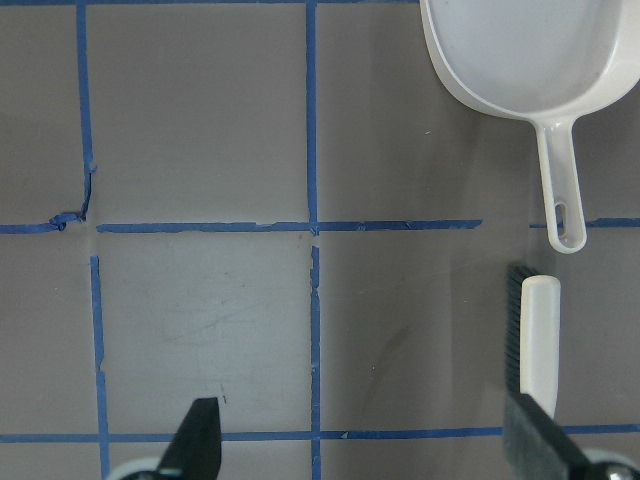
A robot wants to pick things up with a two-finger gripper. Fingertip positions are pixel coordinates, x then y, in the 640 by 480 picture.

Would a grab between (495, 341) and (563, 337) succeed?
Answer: Yes

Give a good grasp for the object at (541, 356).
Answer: [[494, 339], [566, 329]]

